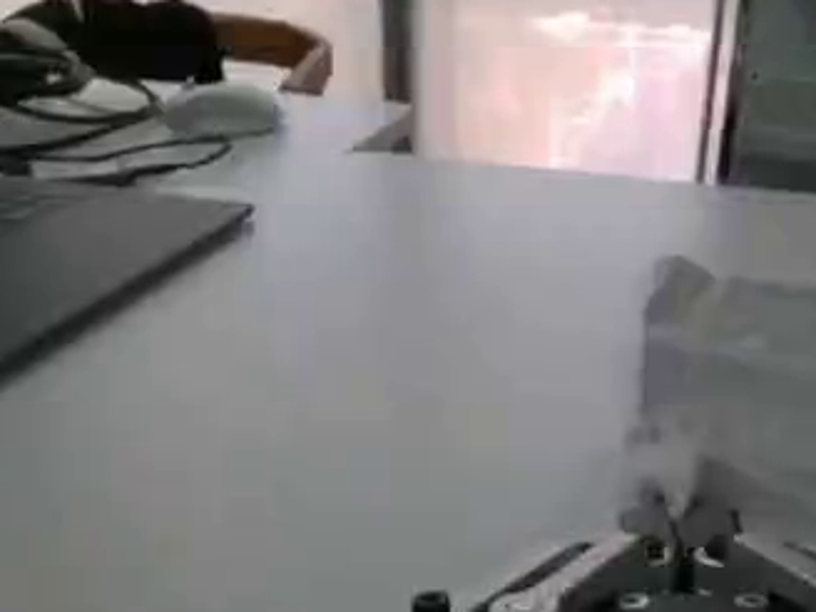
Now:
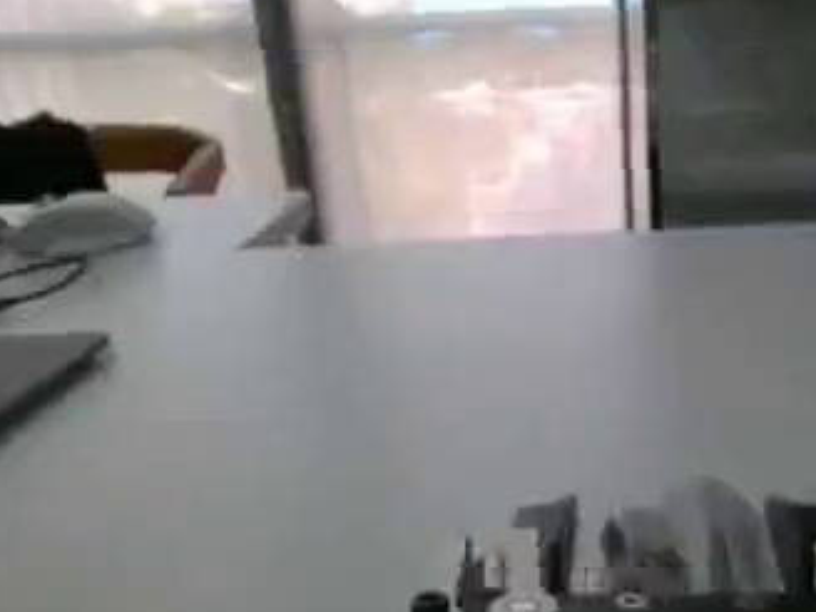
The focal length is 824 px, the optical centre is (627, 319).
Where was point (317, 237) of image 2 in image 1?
[411, 149]
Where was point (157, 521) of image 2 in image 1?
[294, 349]
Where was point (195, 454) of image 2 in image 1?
[320, 307]
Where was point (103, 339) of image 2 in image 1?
[248, 210]
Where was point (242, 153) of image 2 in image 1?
[348, 57]
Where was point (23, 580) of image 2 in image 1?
[202, 373]
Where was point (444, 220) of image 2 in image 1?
[525, 148]
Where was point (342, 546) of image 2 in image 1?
[429, 387]
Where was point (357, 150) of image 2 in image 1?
[454, 69]
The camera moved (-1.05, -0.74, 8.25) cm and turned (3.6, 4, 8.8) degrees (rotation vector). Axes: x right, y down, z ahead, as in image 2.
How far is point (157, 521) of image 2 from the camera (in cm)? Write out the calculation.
Match in image 1: (294, 349)
Lens distortion: small
Corrected for the turn = (294, 349) rotated by (-3.6, -4, -8.8) degrees = (236, 460)
Parallax in x = 236 - 157 = 79 px
Pixels from centre = 236 - 627 = -391 px
Depth = (focal length × move right - pixels from centre × move ahead) / parallax = (824 × (-1.05) - (-391) × 8.25) / 79 = (-865.2 - (-3225.75)) / 79 = 2360.55 / 79 = 29.9 cm
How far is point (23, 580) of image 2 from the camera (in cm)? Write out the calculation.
Match in image 1: (202, 373)
Lens distortion: small
Corrected for the turn = (202, 373) rotated by (-3.6, -4, -8.8) degrees = (141, 501)
Parallax in x = 141 - 23 = 118 px
Pixels from centre = 141 - 627 = -486 px
Depth = (focal length × move right - pixels from centre × move ahead) / parallax = (824 × (-1.05) - (-486) × 8.25) / 118 = (-865.2 - (-4009.5)) / 118 = 3144.3 / 118 = 26.6 cm
